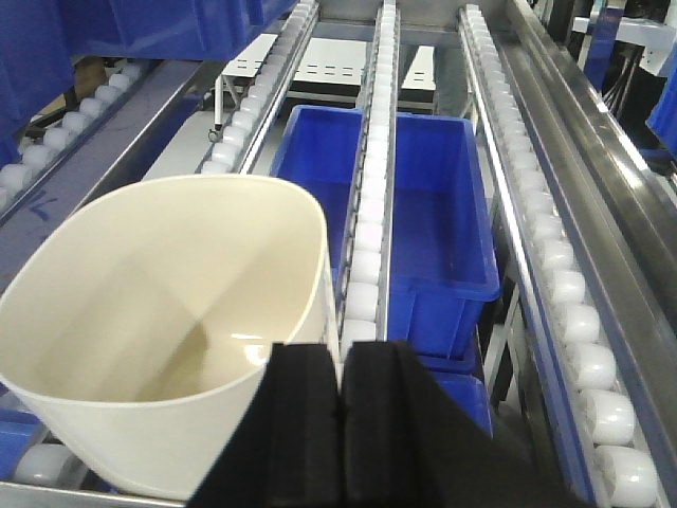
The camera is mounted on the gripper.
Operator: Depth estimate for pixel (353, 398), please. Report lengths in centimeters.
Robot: 9.2 cm
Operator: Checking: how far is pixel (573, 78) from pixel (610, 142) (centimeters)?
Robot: 16.7 cm
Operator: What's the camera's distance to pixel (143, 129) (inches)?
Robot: 19.5 in
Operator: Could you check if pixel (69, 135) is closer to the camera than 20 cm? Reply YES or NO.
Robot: NO
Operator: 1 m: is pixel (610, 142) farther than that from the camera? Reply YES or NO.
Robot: NO
